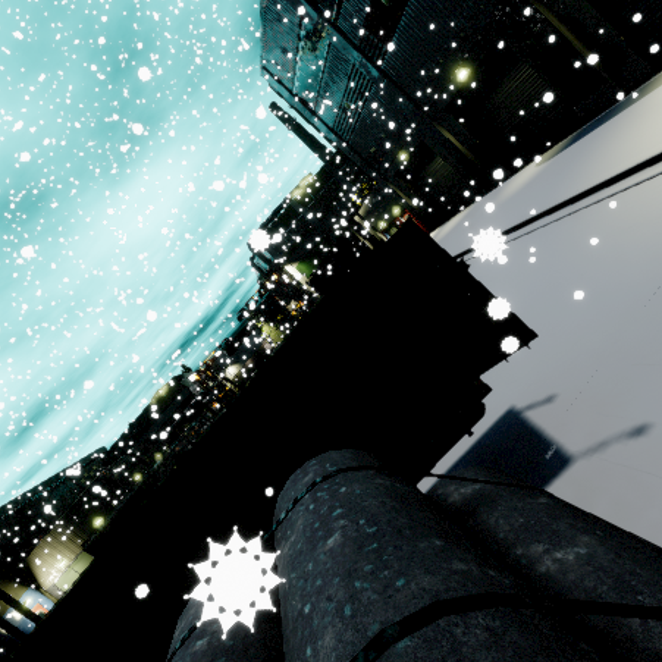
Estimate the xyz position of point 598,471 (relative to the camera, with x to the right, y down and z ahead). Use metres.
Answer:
(3.02, 1.60, 5.26)

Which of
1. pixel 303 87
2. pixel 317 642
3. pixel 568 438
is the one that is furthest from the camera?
pixel 303 87

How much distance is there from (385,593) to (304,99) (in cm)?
3247

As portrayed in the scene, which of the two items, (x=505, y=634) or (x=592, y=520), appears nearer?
(x=505, y=634)

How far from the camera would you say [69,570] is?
31673mm

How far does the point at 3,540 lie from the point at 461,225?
36999 millimetres

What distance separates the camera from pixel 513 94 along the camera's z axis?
740 inches

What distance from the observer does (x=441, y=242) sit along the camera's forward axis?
25253 mm

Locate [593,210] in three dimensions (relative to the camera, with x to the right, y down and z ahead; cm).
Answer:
(620, -283, 1116)

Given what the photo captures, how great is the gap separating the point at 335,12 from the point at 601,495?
911 inches

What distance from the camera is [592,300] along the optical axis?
817cm

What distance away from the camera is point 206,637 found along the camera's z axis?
2.12 m

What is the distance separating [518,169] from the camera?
72.0ft

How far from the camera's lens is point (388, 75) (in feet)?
73.6

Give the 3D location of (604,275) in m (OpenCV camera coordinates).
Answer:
(4.91, -0.99, 8.47)

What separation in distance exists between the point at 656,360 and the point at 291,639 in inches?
237

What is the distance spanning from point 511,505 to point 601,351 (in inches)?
218

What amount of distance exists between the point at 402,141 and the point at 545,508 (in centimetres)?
2645

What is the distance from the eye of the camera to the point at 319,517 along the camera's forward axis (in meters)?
1.94

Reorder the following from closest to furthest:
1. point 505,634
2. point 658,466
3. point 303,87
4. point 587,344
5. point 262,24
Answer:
point 505,634, point 658,466, point 587,344, point 262,24, point 303,87

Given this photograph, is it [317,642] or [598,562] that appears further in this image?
[598,562]

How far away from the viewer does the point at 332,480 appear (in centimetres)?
228

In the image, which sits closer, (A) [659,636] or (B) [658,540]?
(A) [659,636]
